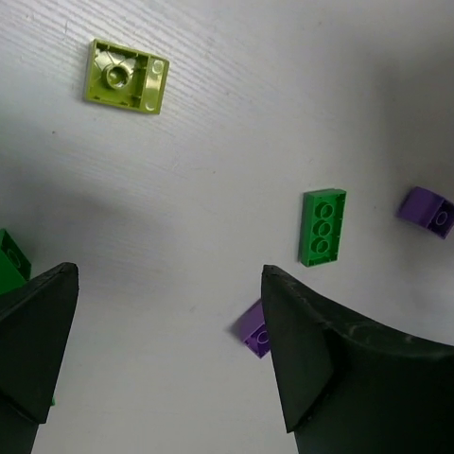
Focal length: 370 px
By how much, and which way, is the green brick at pixel (323,205) off to the side of the gripper? Measure in cm. No need to be exact.
=> Right by 12 cm
What's the spacing between the jaw tips and the purple brick at pixel (425,208)? Measure in cm. No need to be exact.
=> 29 cm
Along the gripper's forward direction, how far do the fingertips have left to the green brick at pixel (323,205)? Measure in cm. No need to be exact.
=> 12 cm
